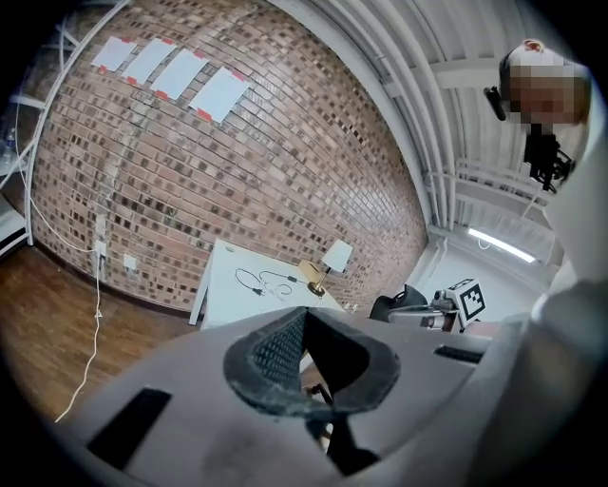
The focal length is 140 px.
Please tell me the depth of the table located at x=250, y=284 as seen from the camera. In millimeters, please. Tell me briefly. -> The camera is 595 millimeters from the table located at x=250, y=284.
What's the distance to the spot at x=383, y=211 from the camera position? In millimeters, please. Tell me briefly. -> Around 1518 millimeters.
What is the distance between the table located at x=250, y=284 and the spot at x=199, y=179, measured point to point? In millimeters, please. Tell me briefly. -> Looks like 617 millimeters.
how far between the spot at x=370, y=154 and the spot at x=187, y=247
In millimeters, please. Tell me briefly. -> Straight line: 1583 millimeters.
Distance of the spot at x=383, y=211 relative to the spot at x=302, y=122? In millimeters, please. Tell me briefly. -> 1259 millimeters or so.
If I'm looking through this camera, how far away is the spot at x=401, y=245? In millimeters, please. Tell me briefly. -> The depth is 2134 millimeters.
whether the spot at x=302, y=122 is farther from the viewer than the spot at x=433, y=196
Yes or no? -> No.
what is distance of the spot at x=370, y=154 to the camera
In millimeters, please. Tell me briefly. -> The spot at x=370, y=154 sits about 1127 millimeters away.
